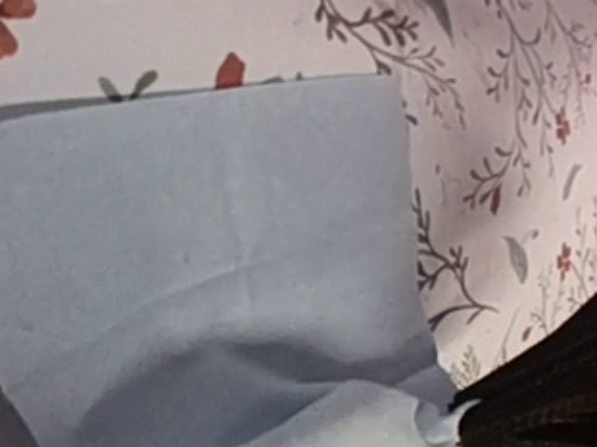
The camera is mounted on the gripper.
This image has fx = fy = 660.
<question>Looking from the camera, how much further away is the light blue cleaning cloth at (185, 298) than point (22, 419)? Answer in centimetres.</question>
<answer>2.5</answer>
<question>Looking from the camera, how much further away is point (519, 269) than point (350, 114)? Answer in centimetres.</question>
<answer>8.8</answer>
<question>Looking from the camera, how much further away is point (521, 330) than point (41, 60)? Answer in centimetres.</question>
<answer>15.8</answer>
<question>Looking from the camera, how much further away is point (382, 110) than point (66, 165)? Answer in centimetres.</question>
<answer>6.8</answer>
